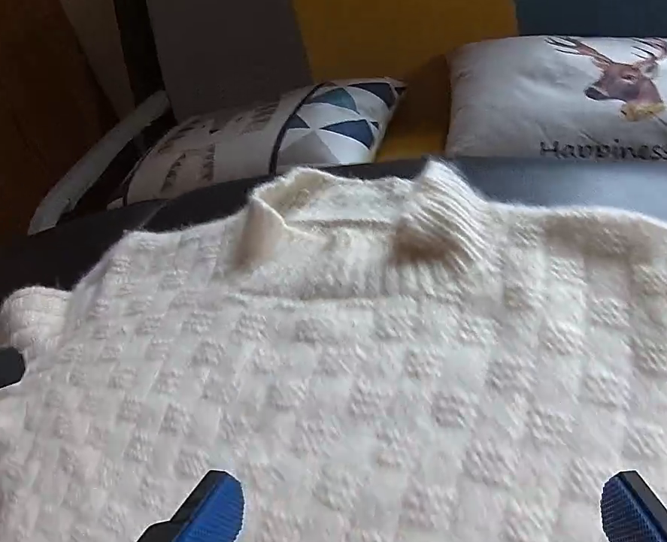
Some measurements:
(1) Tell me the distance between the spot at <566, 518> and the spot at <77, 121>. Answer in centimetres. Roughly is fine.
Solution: roughly 162 centimetres
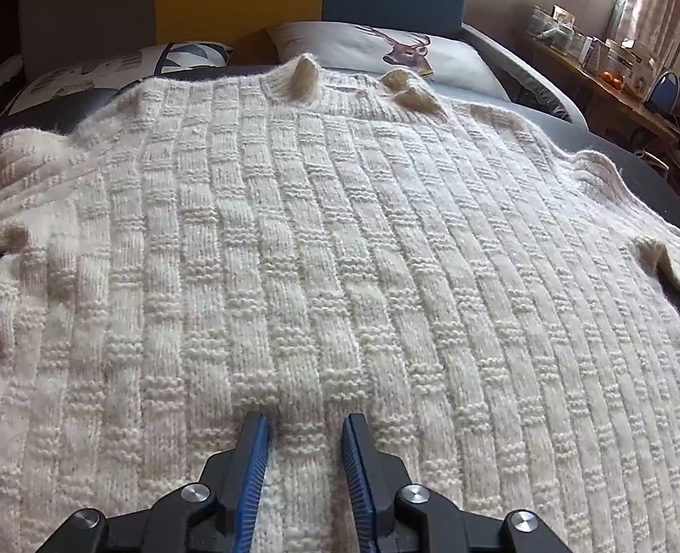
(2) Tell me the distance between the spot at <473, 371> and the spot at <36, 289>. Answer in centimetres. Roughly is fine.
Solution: roughly 20 centimetres
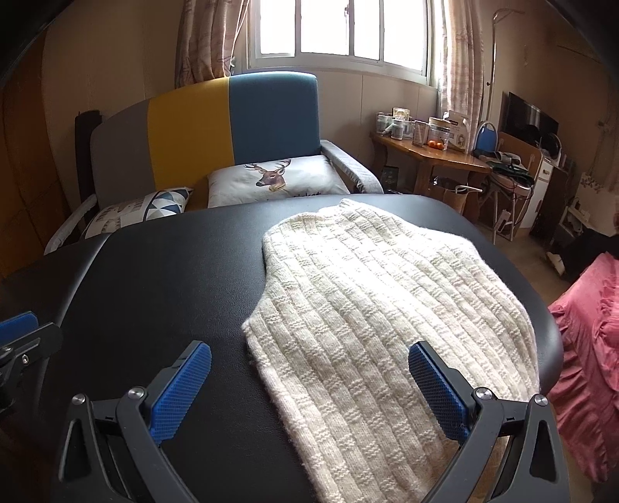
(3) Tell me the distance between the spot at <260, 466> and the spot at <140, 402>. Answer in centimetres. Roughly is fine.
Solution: roughly 16 centimetres
